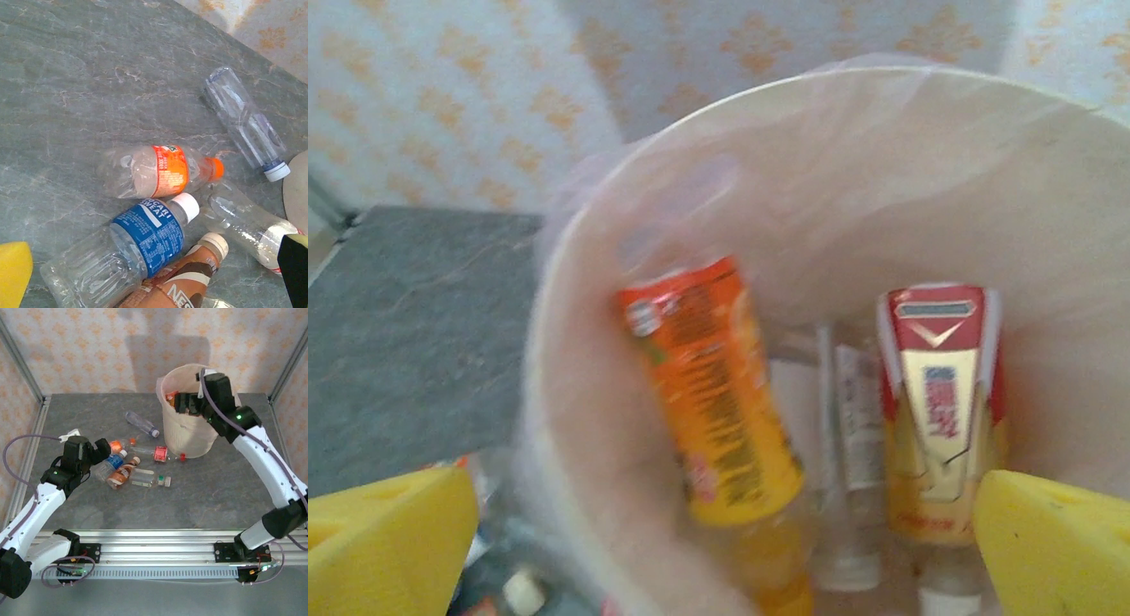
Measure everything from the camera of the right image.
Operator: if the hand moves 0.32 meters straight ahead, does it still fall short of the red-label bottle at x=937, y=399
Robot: No.
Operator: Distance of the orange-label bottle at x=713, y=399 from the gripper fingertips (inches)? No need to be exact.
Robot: 5 inches away.
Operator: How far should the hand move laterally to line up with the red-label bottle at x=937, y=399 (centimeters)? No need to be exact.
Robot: Estimate: 11 centimeters right.
